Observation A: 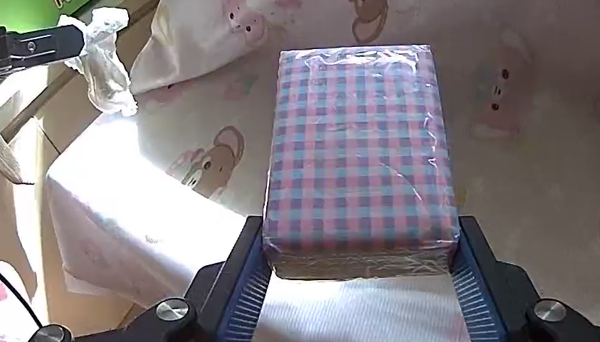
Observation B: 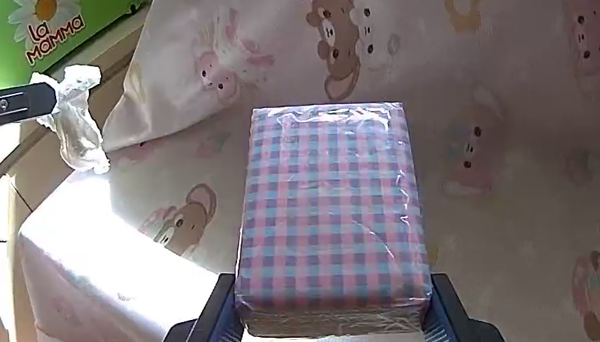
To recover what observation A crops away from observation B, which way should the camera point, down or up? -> up
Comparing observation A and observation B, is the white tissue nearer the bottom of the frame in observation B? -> yes
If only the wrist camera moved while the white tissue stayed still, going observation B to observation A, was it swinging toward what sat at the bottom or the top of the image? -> the bottom
